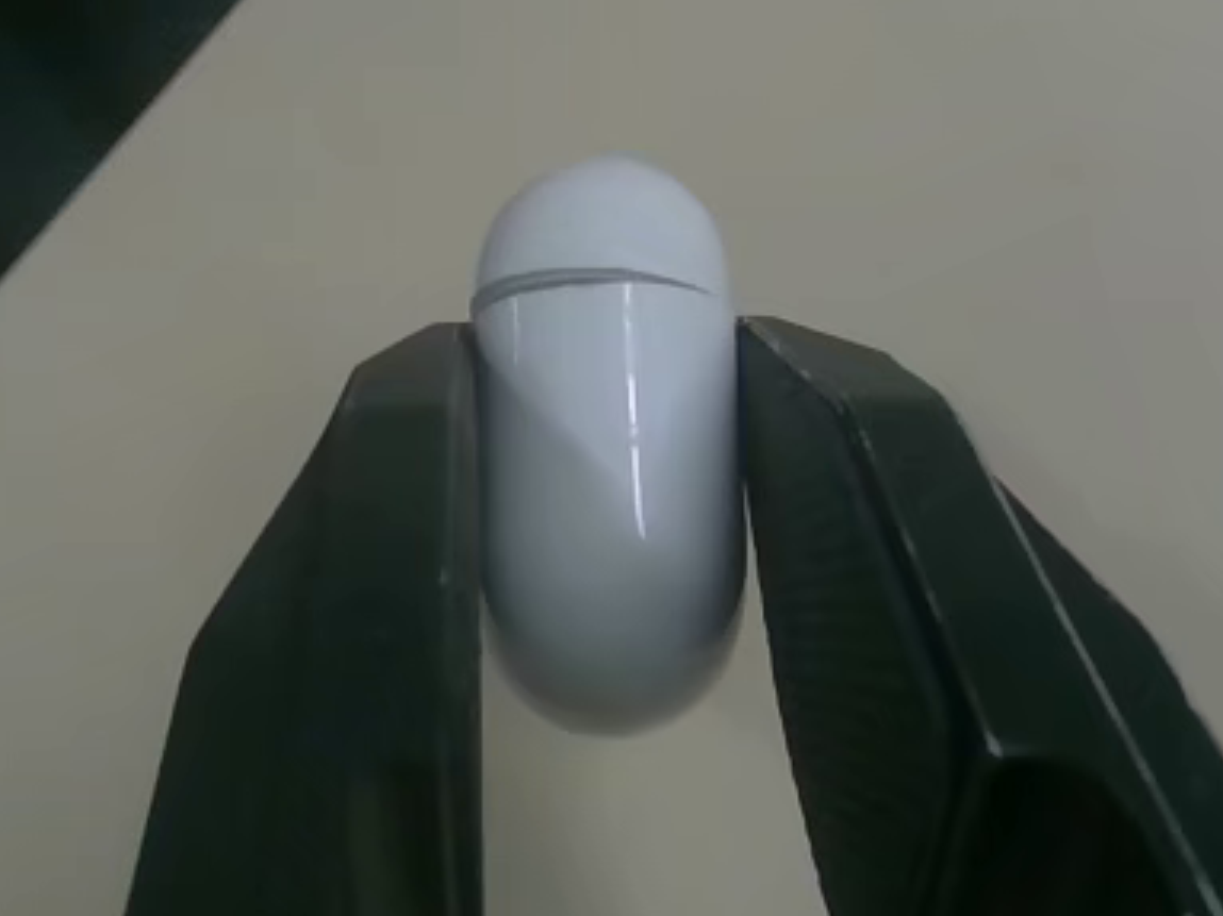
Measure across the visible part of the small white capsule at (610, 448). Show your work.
Actual size ≈ 4.2 cm
Edges: (595, 161), (625, 732)
Size in the image = √((625 - 595)² + (732 - 161)²) = 572 px
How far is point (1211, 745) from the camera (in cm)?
5.9
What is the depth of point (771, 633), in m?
0.09
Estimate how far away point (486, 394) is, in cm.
8.9
